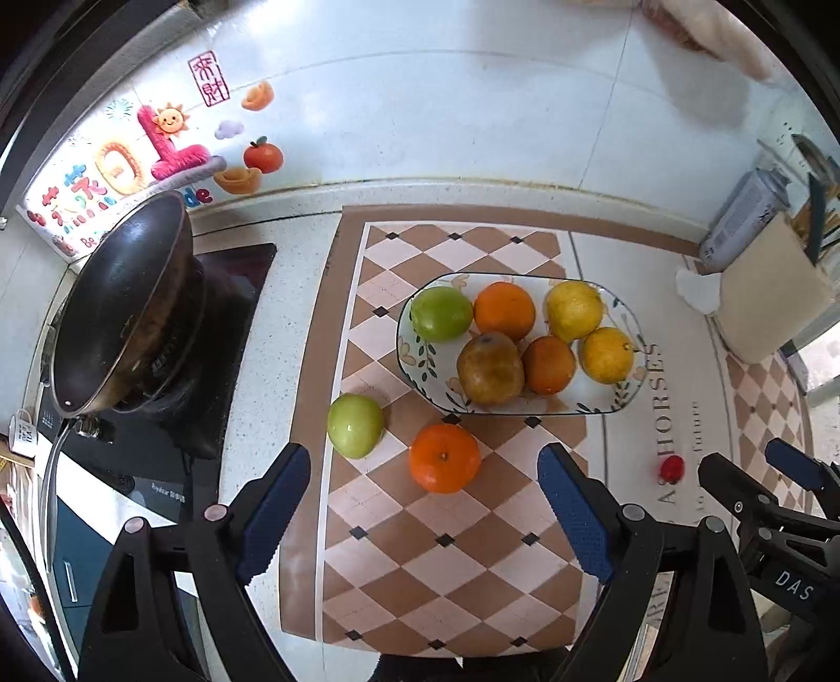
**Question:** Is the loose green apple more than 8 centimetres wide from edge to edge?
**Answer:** no

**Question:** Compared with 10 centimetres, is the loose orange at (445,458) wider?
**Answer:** no

